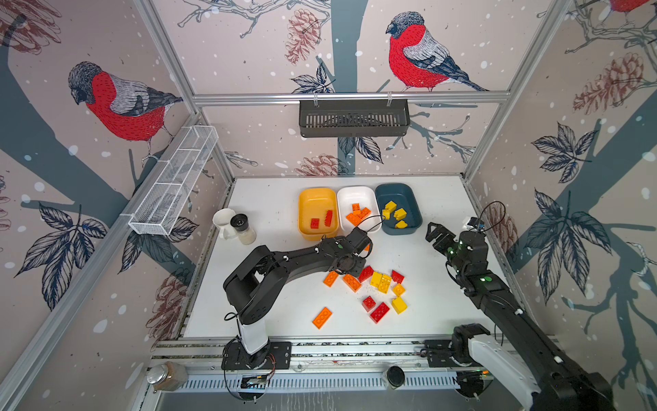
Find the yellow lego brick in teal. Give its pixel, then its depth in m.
(391, 206), 1.075 m
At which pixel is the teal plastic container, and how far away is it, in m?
(400, 213), 1.056 m
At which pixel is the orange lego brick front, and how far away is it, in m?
(322, 315), 0.815 m
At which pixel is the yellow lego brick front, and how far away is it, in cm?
(399, 305), 82.7 cm
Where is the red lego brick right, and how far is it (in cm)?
(397, 277), 88.2 cm
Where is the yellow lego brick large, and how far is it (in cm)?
(382, 282), 88.0 cm
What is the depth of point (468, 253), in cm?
60.6
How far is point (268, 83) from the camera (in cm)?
92.2
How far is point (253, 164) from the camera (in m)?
1.23
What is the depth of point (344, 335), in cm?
79.2
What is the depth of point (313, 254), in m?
0.59
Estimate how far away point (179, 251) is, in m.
0.89
